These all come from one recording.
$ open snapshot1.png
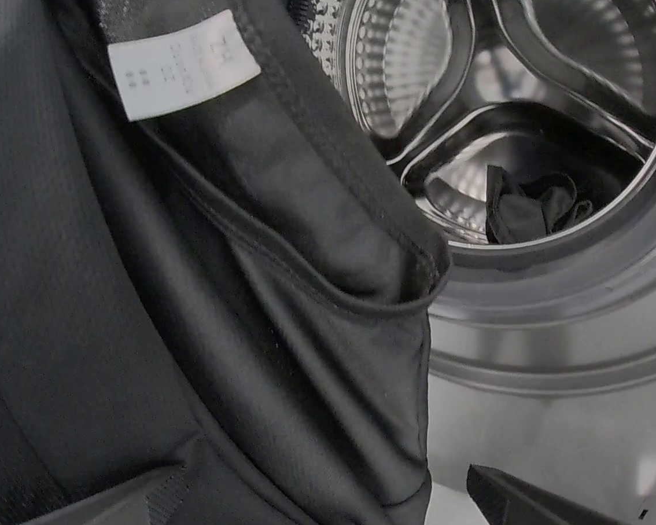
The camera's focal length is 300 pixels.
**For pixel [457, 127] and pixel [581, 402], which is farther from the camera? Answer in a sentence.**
Of pixel [457, 127] and pixel [581, 402], the more distant from the viewpoint is pixel [457, 127].

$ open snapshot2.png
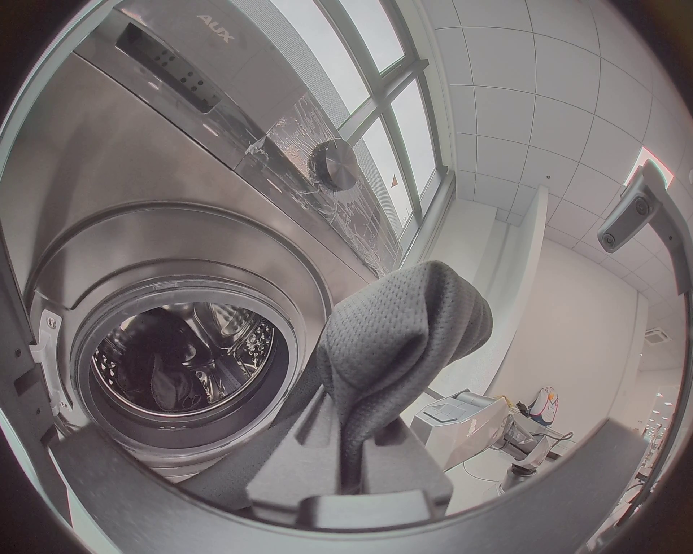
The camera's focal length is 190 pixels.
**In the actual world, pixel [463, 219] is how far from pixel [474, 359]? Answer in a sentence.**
The direct distance between pixel [463, 219] and pixel [474, 359] works out to 1.993 m.

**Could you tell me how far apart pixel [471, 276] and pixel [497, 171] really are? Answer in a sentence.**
Measured point to point, pixel [471, 276] and pixel [497, 171] are 1.434 m apart.

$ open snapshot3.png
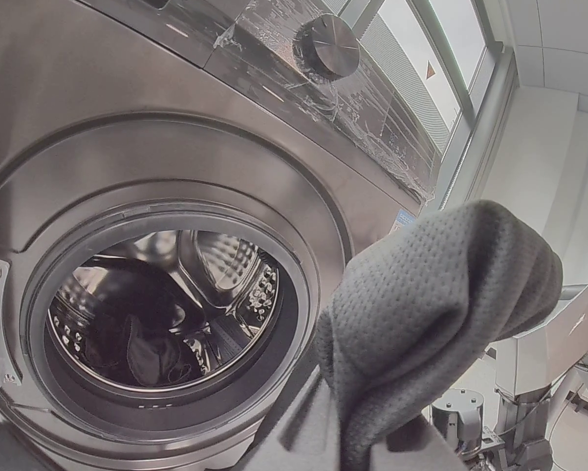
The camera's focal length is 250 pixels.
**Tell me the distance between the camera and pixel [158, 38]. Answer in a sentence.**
The estimated depth of pixel [158, 38] from the camera is 0.134 m.

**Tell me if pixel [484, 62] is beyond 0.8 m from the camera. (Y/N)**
Y.

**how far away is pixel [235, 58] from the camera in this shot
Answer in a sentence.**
The estimated depth of pixel [235, 58] from the camera is 0.164 m.

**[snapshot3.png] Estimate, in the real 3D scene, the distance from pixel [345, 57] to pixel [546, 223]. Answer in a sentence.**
Taking depth into account, pixel [345, 57] and pixel [546, 223] are 2.602 m apart.

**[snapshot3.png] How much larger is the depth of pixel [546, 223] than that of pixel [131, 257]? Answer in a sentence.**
Compared with pixel [131, 257], pixel [546, 223] is farther from the lens by 1.114 m.

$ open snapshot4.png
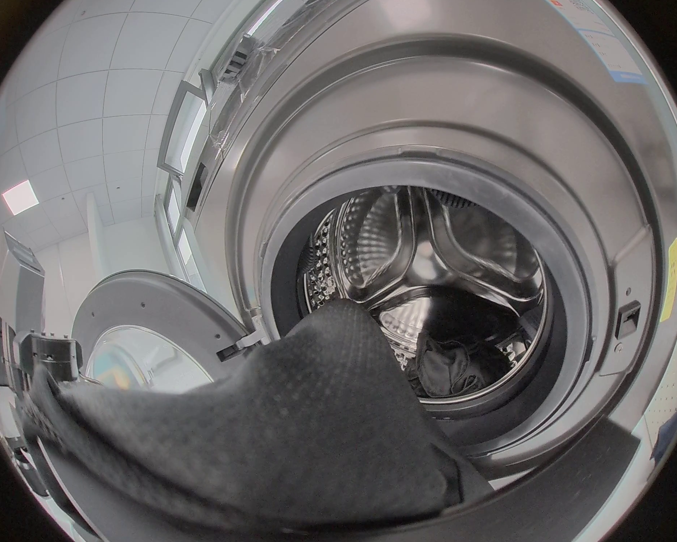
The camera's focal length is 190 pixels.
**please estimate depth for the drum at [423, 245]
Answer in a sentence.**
From the viewpoint of this photo, the drum at [423, 245] is 0.359 m away.

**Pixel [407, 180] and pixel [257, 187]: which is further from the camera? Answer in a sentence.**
Of pixel [407, 180] and pixel [257, 187], the one sitting further away is pixel [257, 187].

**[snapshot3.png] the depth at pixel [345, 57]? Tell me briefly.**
The depth of pixel [345, 57] is 0.189 m.

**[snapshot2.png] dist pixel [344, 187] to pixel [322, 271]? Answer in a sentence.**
The actual distance between pixel [344, 187] and pixel [322, 271] is close to 0.111 m.

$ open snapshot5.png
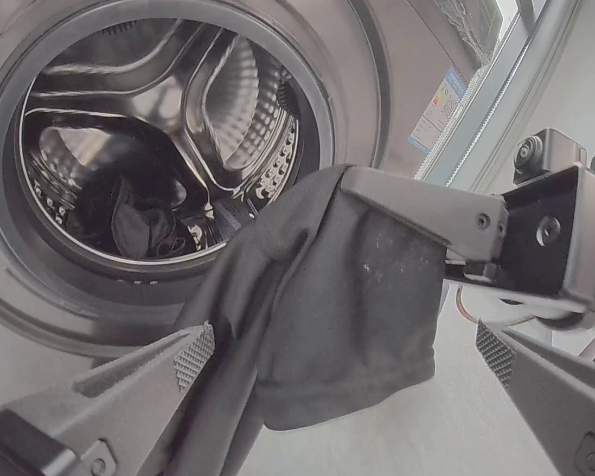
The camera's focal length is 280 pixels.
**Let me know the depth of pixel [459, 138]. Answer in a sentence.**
Relative to the camera, pixel [459, 138] sits at a depth of 1.771 m.

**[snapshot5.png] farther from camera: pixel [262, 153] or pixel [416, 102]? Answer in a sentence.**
Of the pair pixel [262, 153] and pixel [416, 102], the one farther out is pixel [262, 153].

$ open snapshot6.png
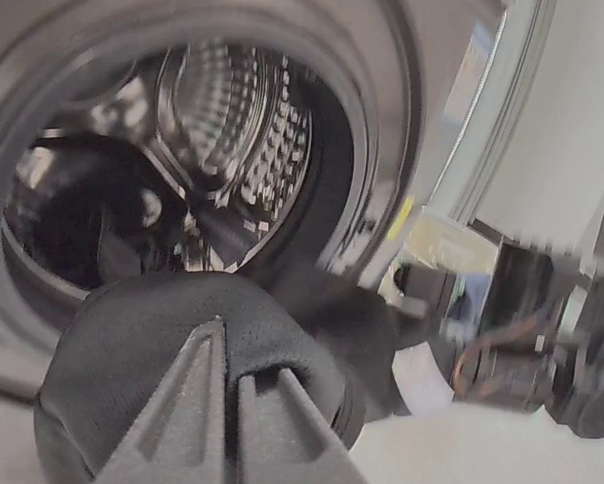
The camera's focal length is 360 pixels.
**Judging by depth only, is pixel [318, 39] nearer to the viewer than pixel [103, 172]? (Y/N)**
Y.

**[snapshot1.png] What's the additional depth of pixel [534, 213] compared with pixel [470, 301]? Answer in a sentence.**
The front-to-back separation from pixel [470, 301] back to pixel [534, 213] is 0.068 m.

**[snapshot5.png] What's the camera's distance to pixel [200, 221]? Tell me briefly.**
The distance between the lens and pixel [200, 221] is 0.592 m.

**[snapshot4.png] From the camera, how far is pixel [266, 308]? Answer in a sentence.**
From where the picture was taken, pixel [266, 308] is about 0.223 m away.

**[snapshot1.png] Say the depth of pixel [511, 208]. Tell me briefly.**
The distance between the lens and pixel [511, 208] is 0.289 m.

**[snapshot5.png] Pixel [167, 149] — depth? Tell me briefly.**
Along the camera's viewing axis, pixel [167, 149] is 0.472 m out.

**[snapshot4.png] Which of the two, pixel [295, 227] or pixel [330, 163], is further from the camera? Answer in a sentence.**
In terms of distance to the camera, between pixel [295, 227] and pixel [330, 163] the larger belongs to pixel [295, 227].

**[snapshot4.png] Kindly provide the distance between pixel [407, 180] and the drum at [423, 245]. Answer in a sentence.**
The distance of pixel [407, 180] from the drum at [423, 245] is about 0.298 m.

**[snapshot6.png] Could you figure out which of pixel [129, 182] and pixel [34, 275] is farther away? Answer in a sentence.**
As for pixel [129, 182] and pixel [34, 275], the farther away is pixel [129, 182].

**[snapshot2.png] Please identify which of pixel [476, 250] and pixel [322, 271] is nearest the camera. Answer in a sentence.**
Between pixel [476, 250] and pixel [322, 271], the one more in the foreground is pixel [322, 271].

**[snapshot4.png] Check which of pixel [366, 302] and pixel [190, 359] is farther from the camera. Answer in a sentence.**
Between pixel [366, 302] and pixel [190, 359], the one lying at greater depth is pixel [366, 302].

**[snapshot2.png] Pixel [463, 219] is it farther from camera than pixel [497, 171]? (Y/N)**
Y.

